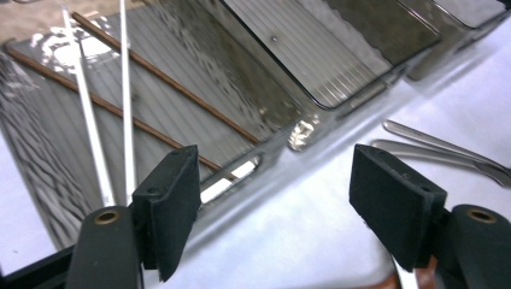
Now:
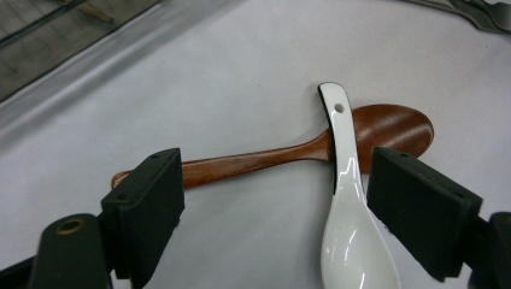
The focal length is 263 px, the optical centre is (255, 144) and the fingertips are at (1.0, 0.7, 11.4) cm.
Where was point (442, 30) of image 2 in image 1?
[472, 186]
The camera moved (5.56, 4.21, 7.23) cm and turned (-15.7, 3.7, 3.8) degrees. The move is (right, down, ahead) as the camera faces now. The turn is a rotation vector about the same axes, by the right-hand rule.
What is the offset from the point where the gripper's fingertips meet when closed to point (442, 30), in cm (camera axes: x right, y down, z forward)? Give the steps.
Same point in image 1: (472, 186)
Lens distortion: small
Corrected for the turn = (472, 186) rotated by (15.7, -3.7, -3.8) degrees = (445, 100)
Disparity in y = 100 - 30 = 70 px
Pixels from centre = 100 - 144 = -44 px
Depth = (focal length × move down - pixels from centre × move ahead) / disparity = (263 × 4.21 - (-44) × 7.23) / 70 = (1107.23 - (-318.12)) / 70 = 1425.35 / 70 = 20.4 cm
Right of the camera ≈ 14.8 cm
Down from the camera ≈ -9.0 cm
Offset = (right, down, depth) - fingertips = (14.8, -9.0, 20.4) - (1.0, 0.7, 11.4) = (13.8, -9.7, 9.0) cm
Would closing now pinch that exact spot? no
